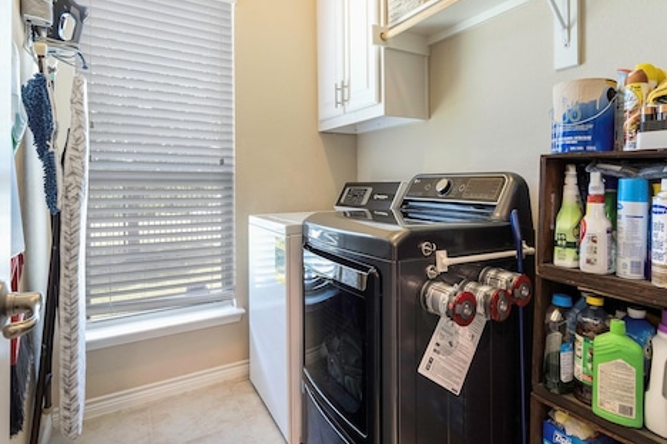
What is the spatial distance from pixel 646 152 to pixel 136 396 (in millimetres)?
2448

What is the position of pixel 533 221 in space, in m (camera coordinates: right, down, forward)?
(0.81, 0.00, 1.49)

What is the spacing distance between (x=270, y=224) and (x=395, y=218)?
650 mm

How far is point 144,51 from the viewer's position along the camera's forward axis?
6.76 feet

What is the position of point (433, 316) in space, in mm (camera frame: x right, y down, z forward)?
(301, 279, 1128)

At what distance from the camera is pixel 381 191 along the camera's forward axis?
205 centimetres

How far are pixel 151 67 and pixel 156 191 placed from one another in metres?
0.67

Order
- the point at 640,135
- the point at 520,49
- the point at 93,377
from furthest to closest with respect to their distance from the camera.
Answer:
the point at 93,377, the point at 520,49, the point at 640,135

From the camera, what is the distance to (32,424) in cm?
156

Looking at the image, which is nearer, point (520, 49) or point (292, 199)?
point (520, 49)

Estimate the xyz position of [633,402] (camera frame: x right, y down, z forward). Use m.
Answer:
(0.72, 0.43, 0.90)

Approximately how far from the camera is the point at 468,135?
1723mm

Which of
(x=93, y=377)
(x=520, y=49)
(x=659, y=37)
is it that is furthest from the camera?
(x=93, y=377)

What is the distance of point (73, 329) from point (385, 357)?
123 cm

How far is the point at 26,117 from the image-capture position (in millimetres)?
1373

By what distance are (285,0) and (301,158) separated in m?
0.99

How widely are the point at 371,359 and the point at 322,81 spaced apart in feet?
5.84

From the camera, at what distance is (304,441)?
174 centimetres

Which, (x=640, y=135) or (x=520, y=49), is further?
(x=520, y=49)

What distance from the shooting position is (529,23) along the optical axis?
4.69ft

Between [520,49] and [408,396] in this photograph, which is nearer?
[408,396]

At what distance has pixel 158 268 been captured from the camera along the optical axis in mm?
2159

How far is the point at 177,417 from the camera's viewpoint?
2.02 metres
